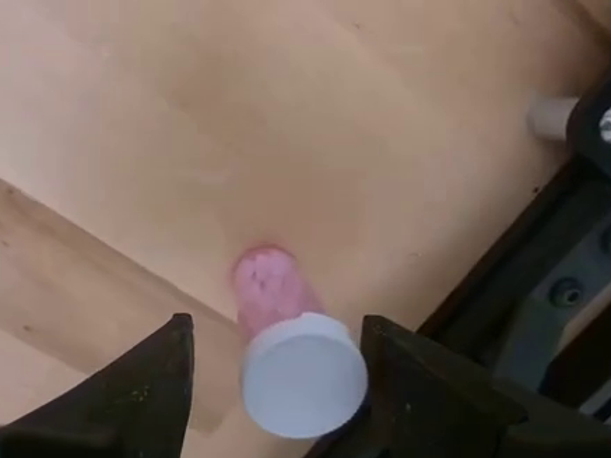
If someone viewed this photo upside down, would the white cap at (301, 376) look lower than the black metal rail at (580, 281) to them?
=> No.
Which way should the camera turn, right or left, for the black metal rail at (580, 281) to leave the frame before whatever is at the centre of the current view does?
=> Left.
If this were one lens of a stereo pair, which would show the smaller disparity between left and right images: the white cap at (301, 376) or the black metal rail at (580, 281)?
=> The black metal rail.
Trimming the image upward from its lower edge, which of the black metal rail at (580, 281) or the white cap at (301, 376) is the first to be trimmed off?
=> The white cap.
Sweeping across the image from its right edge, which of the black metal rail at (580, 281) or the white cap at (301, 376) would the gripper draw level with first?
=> The black metal rail.
